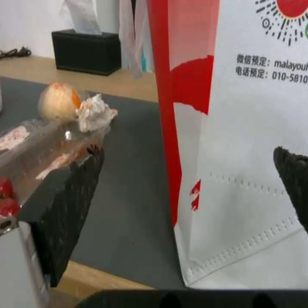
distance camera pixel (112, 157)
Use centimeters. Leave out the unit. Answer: 38.4
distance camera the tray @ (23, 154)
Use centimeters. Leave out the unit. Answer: 34.8
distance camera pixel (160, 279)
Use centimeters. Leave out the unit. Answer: 21.5
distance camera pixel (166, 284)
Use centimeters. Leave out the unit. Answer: 21.0
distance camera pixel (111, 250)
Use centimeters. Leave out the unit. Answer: 24.4
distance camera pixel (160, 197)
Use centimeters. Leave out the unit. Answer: 30.7
